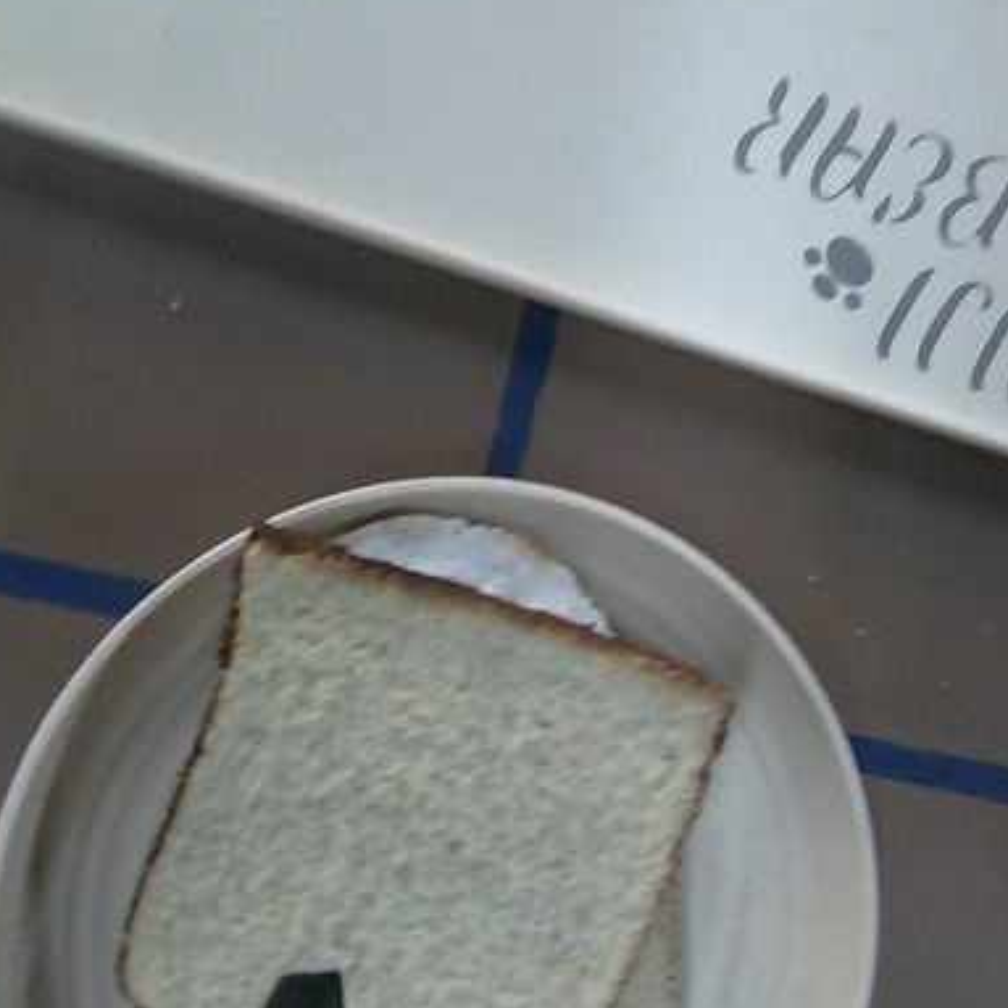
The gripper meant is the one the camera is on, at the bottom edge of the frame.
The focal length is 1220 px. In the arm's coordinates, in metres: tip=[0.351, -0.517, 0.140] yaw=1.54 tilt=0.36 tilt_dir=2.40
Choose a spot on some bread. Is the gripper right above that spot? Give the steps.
Bread: at (443, 790)
Going straight down, the gripper lands at: (542, 903)
Offset right in the image ≈ -0.022 m
Offset up in the image ≈ 0.025 m
Image right, in the arm's axes = (cos(yaw), sin(yaw)) = (cos(1.54), sin(1.54)) = (0.031, 1.000)
Image up, in the arm's axes = (-sin(yaw), cos(yaw)) = (-1.000, 0.031)
Move = offset right · image right + offset up · image up = -0.022 · (0.031, 1.000) + 0.025 · (-1.000, 0.031) = (-0.026, -0.021) m
Target = tip + move = (0.351, -0.517) + (-0.026, -0.021) = (0.325, -0.538) m
Distance to move = √((-0.026)² + (-0.021)²) = 0.033 m
Lined up (within 0.02 m)? 0.033 ≥ 0.02, so no
